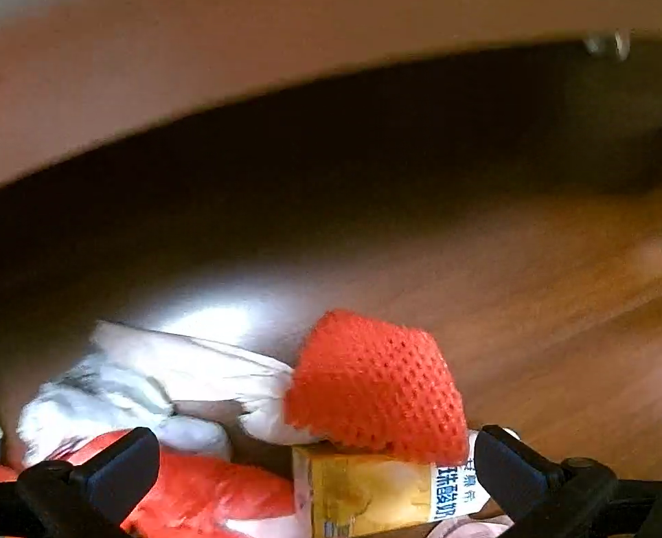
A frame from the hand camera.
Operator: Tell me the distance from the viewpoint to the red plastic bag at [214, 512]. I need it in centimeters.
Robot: 23.4 cm
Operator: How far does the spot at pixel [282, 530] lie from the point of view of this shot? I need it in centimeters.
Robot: 24.4 cm
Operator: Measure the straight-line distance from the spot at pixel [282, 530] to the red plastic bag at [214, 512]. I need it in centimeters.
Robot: 3.8 cm
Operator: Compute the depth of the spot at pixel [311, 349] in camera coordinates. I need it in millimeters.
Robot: 266 mm
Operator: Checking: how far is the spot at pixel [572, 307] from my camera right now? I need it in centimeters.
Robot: 30.0 cm
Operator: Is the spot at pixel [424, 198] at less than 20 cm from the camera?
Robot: no
